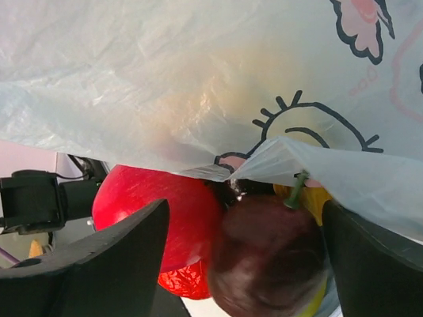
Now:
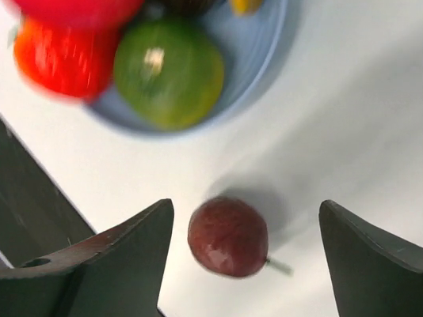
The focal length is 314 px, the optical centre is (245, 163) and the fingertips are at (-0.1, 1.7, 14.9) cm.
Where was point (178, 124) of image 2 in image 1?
out of view
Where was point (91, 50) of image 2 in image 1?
[200, 268]
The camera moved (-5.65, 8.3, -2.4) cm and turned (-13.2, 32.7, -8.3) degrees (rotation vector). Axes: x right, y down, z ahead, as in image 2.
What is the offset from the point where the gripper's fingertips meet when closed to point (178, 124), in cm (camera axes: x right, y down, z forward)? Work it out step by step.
Same point in image 1: out of view, so can't triangulate
Depth by eye ≈ 21.3 cm
Right of the camera = (x − centre x) × depth ÷ focal length = (178 − 245) × 21.3 ÷ 314 = -4.5 cm
Down from the camera = (y − centre y) × depth ÷ focal length = (124 − 163) × 21.3 ÷ 314 = -2.6 cm
From the fingertips = (right, down, depth) − fingertips = (-4.5, -2.6, 21.3) − (-0.1, 1.7, 14.9) = (-4.4, -4.3, 6.4) cm
Would the fingertips close on that exact spot? no
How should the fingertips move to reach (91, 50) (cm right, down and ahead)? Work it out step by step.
Same point in image 1: (200, 268)
Lens distortion: small
Corrected for the turn = (200, 268) rotated by (13.2, -32.7, 8.3) degrees = (-32, 185)
Shift in y = 185 − 50 = 135 px
Pixels from centre = 185 − 163 = 22 px
Depth = (focal length × move down − pixels from centre × move ahead) ÷ shift = (314 × 8.3 − 22 × (-2.4)) ÷ 135 = (2606.2 − (-52.8)) ÷ 135 = 2659 ÷ 135 = 19.7 cm
Right of the camera = (x − centre x) × depth ÷ focal length = (91 − 245) × 19.7 ÷ 314 = -9.7 cm
Down from the camera = (y − centre y) × depth ÷ focal length = (50 − 163) × 19.7 ÷ 314 = -7.1 cm
From the fingertips = (right, down, depth) − fingertips = (-9.7, -7.1, 19.7) − (-0.1, 1.7, 14.9) = (-9.6, -8.8, 4.8) cm
Would the fingertips close on that exact spot? no
